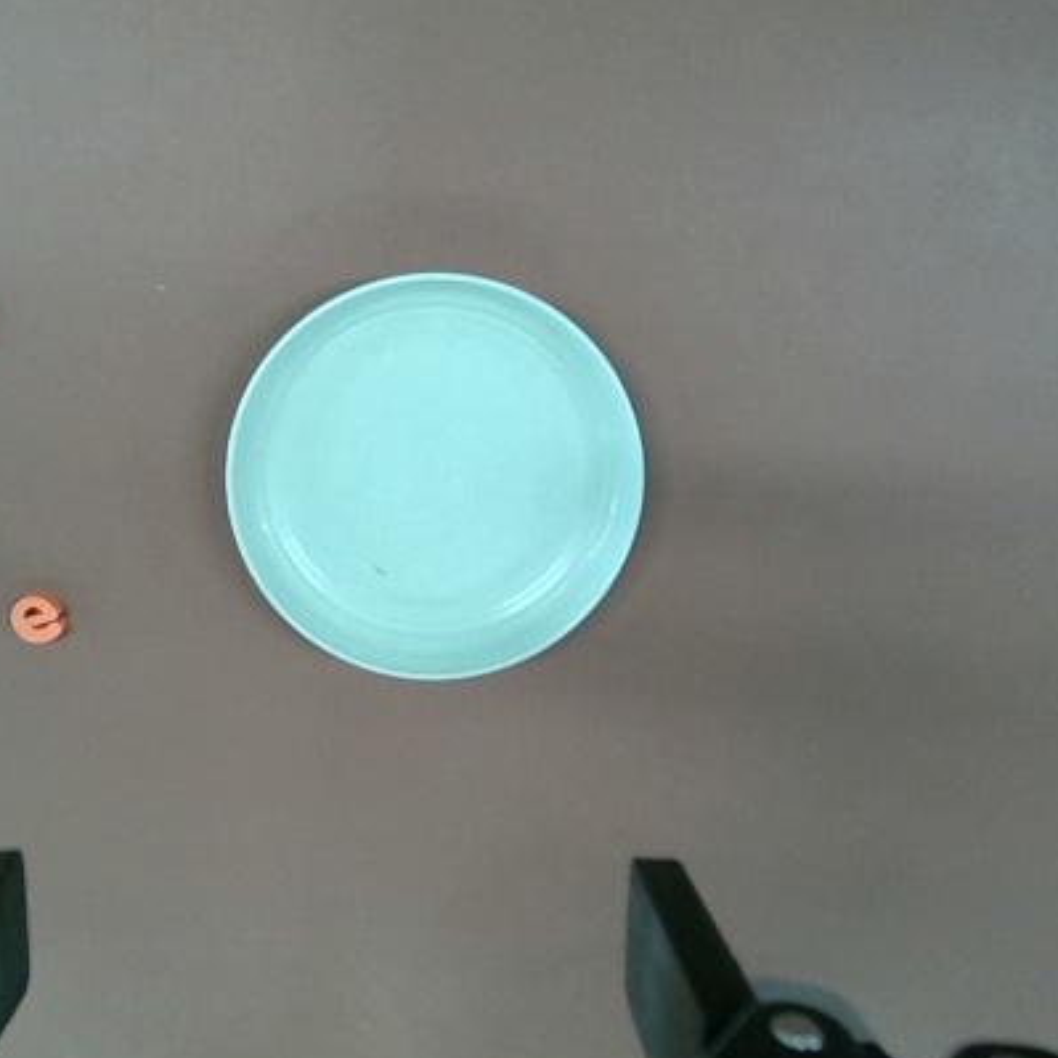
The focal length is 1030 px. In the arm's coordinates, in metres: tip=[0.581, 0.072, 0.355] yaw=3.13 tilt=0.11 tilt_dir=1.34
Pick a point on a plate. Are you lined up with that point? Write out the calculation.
Plate: at (436, 462)
Going straight down, the gripper lands at: (392, 470)
Error right in the image ≈ 0.021 m
Error up in the image ≈ 0.003 m
Image right, in the arm's axes = (cos(yaw), sin(yaw)) = (cos(3.13), sin(3.13)) = (-1.000, 0.012)
Image up, in the arm's axes = (-sin(yaw), cos(yaw)) = (-0.012, -1.000)
Move = error right × image right + error up × image up = 0.021 × (-1.000, 0.012) + 0.003 × (-0.012, -1.000) = (-0.021, -0.003) m
Goal = tip + move = (0.581, 0.072) + (-0.021, -0.003) = (0.560, 0.069) m
Length of the move = √((-0.021)² + (-0.003)²) = 0.021 m
Lined up (within 0.02 m)? 0.021 ≥ 0.02, so no
